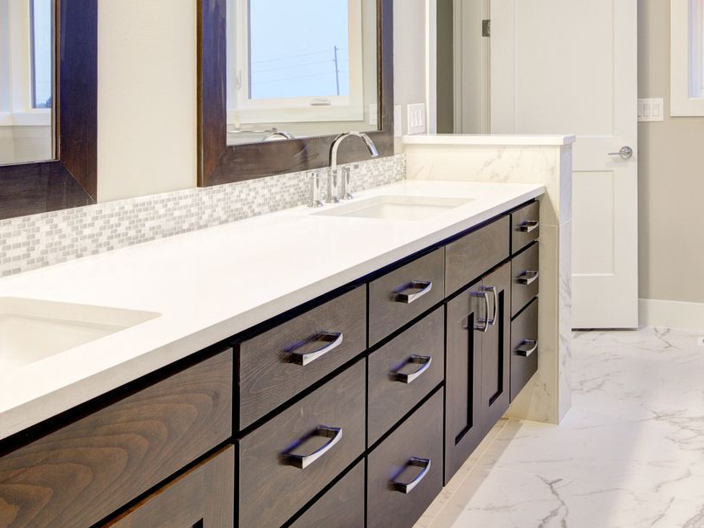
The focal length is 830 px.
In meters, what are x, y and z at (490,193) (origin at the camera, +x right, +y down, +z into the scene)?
(0.42, -0.22, 2.47)

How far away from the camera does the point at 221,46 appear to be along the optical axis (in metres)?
1.92

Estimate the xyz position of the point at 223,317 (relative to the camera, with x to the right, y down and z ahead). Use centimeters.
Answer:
(-16, 6, 112)

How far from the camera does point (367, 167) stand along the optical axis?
2659 mm

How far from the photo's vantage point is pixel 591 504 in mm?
2276

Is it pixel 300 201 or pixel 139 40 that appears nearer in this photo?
pixel 139 40

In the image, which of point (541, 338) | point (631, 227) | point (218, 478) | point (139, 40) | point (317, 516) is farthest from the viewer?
point (631, 227)

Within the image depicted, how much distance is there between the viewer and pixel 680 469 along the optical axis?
2.44 metres

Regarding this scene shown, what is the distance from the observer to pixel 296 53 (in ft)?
7.37

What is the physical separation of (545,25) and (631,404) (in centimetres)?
172

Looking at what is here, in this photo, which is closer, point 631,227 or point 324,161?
point 324,161

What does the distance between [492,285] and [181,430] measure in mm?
1302

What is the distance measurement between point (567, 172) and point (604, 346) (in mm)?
1203

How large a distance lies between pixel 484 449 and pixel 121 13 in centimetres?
172

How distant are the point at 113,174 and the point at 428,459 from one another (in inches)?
35.2

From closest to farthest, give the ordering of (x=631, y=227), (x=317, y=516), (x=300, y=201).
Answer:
(x=317, y=516) → (x=300, y=201) → (x=631, y=227)

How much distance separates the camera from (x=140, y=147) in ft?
5.69

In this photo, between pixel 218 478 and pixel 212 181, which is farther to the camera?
pixel 212 181

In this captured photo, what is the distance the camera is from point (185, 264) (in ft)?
4.97

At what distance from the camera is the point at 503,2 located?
11.9ft

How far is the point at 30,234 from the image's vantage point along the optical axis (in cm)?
148

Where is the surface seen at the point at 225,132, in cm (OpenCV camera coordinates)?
(-30, -32, 198)

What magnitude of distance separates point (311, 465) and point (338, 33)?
1.45 metres
